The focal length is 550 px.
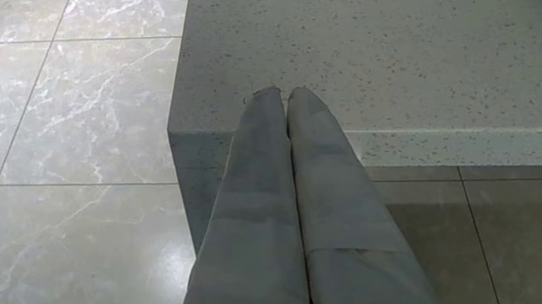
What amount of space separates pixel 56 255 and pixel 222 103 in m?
1.004

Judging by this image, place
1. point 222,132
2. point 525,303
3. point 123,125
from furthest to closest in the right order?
1. point 123,125
2. point 525,303
3. point 222,132

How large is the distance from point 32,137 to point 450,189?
1124 millimetres

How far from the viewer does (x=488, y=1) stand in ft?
1.571

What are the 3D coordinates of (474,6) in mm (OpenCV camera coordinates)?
(173, -125, 476)

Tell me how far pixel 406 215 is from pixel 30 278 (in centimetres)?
88.7

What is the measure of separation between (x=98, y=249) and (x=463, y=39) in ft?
3.394

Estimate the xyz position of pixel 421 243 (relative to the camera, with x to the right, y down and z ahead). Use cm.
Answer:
(34.4, 21.0, 129.1)

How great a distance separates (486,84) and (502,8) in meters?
0.099

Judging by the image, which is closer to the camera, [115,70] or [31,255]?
[31,255]

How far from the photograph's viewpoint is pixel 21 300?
3.855ft

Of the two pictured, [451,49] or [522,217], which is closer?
[451,49]

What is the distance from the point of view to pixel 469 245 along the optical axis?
1289mm

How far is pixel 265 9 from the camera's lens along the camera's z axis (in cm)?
47.8

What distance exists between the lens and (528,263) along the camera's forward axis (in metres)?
1.256

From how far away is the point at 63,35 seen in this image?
1.799 meters

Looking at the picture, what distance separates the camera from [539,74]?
42.0 centimetres

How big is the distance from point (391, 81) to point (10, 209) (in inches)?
46.86

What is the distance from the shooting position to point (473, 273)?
1.248 meters

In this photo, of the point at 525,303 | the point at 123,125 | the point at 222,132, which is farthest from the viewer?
the point at 123,125

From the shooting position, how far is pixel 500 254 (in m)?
1.272

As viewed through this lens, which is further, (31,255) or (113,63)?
(113,63)

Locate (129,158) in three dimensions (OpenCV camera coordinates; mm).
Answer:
(-378, 16, 1442)
